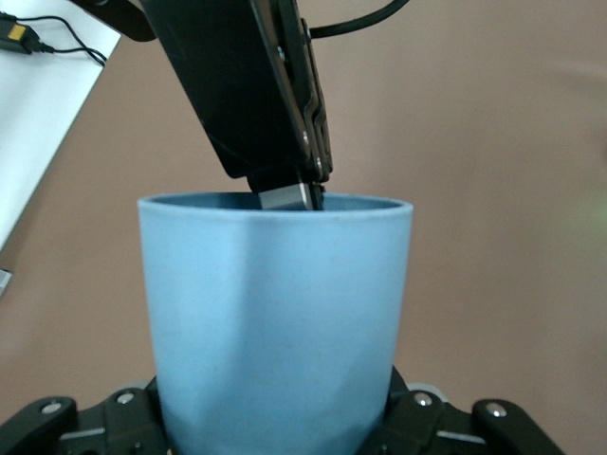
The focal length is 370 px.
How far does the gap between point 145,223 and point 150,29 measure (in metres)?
0.130

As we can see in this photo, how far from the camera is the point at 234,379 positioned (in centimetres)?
10.5

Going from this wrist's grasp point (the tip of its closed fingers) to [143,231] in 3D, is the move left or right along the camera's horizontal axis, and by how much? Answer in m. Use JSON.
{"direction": "left", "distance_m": 0.036}

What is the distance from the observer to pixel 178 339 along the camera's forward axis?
0.108m

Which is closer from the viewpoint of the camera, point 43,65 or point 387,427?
point 387,427

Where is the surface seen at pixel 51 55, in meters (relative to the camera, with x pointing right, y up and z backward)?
(-0.476, 0.329, -0.681)

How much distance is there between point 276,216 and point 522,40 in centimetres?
81.2

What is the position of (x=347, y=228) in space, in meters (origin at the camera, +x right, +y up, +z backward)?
(0.010, 0.001, -0.094)

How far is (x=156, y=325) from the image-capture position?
0.113 m

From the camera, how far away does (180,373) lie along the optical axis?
112 mm

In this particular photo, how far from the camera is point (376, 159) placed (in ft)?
2.026

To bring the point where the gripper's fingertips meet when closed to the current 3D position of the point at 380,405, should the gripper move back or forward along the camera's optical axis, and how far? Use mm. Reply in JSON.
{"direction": "back", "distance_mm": 44}

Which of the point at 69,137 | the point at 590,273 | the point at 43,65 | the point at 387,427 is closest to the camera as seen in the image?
the point at 387,427

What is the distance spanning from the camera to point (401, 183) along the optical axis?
0.605 meters

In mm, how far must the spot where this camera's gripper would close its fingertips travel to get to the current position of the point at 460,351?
448

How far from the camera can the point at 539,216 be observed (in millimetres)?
588

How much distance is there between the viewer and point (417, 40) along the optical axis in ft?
2.256

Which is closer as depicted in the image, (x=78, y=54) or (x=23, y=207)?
(x=23, y=207)

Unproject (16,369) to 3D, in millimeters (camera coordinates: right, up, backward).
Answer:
(-417, -198, -525)

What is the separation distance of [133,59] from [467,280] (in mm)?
699

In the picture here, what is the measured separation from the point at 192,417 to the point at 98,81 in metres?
0.730

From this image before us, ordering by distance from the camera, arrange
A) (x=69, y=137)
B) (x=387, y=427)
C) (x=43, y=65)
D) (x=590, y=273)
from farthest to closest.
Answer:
(x=43, y=65)
(x=69, y=137)
(x=590, y=273)
(x=387, y=427)

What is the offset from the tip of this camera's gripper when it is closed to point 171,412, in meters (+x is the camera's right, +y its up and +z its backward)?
(-0.033, 0.004, 0.047)

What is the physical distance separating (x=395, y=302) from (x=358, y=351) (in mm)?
19

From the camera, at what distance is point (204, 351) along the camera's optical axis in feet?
0.346

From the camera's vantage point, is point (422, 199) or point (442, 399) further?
point (422, 199)

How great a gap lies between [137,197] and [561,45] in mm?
815
